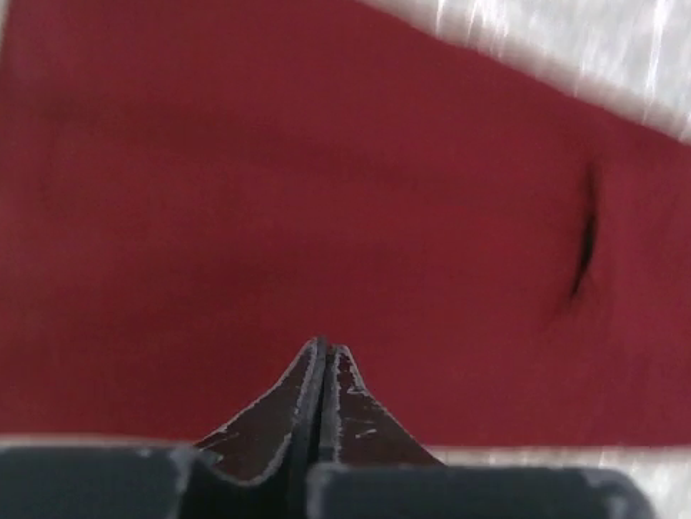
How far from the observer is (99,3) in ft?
0.857

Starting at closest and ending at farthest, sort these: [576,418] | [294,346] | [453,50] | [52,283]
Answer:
[52,283] → [294,346] → [453,50] → [576,418]

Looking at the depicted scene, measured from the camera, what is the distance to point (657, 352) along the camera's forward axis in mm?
432

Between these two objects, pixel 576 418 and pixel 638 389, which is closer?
pixel 576 418

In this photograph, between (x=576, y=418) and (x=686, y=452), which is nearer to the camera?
(x=576, y=418)

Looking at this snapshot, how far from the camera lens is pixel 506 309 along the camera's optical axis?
364 millimetres

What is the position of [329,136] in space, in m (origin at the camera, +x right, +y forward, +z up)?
(-0.009, 0.309, 0.067)

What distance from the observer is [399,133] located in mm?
327

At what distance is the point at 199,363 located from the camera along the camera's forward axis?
280 millimetres

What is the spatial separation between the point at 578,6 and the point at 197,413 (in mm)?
370

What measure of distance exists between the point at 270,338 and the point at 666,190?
13.25 inches

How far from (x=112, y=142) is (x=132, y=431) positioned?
13.8cm

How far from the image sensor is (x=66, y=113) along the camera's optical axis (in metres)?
0.256

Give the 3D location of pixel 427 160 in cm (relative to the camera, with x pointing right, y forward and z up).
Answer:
(4.9, 33.6, 5.8)

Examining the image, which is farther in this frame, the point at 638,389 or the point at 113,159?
the point at 638,389

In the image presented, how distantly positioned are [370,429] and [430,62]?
11.51 inches

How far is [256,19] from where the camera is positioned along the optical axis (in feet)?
0.959

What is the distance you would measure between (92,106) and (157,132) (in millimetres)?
30

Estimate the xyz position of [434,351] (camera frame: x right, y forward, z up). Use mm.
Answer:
(55, 340, -56)

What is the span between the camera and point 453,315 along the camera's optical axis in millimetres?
345

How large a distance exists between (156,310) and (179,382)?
3.8 centimetres

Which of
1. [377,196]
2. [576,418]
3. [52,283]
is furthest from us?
[576,418]

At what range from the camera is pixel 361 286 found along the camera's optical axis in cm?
31.9
